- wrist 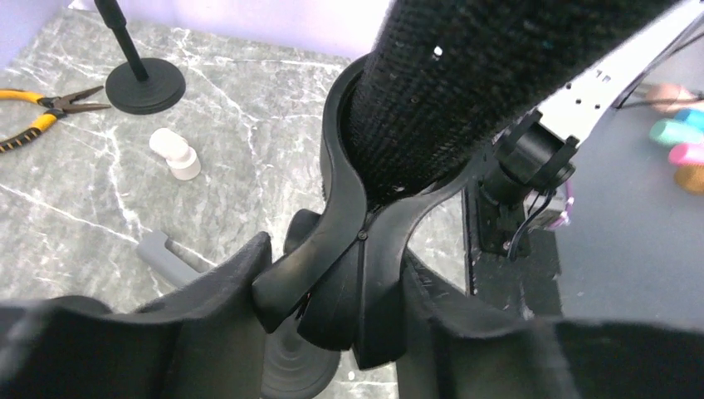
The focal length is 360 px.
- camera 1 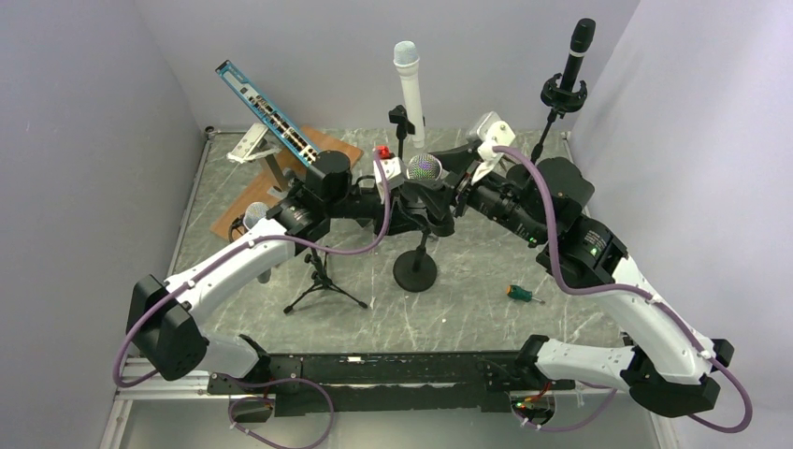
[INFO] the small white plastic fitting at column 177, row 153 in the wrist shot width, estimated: 3.5 cm
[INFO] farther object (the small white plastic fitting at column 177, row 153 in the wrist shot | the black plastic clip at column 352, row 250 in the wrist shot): the small white plastic fitting
